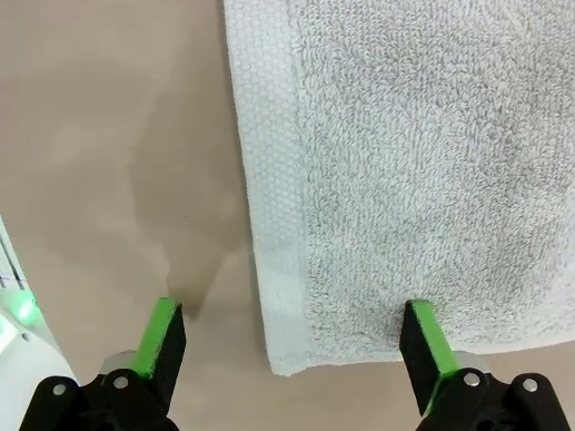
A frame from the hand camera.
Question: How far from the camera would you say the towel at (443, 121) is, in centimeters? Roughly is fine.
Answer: 11 centimeters.

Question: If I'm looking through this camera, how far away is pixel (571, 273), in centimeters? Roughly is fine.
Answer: It's roughly 13 centimeters from the lens.

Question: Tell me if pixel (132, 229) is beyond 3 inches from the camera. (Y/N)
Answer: Y.

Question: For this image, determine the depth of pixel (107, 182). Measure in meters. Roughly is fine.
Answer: I'd say 0.12 meters.

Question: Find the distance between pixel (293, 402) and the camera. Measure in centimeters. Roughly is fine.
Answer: Around 17 centimeters.

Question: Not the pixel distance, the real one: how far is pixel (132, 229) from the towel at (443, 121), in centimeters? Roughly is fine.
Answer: Best guess: 11 centimeters.

